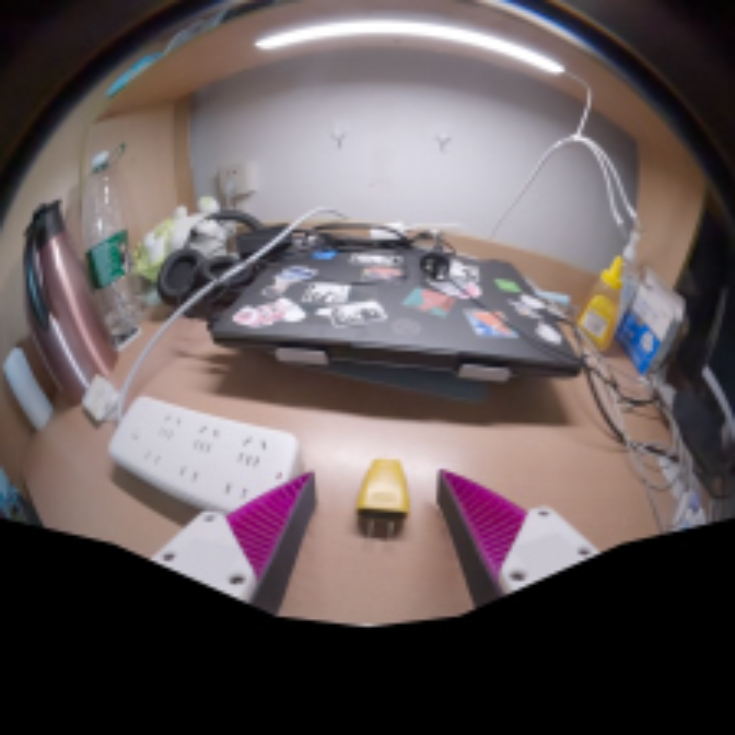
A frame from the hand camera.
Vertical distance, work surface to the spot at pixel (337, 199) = 4 inches
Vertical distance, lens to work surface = 8 inches
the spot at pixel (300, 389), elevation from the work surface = 0 inches
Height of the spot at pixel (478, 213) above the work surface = 4 inches
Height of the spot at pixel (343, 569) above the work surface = 0 inches
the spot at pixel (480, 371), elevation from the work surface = 2 inches
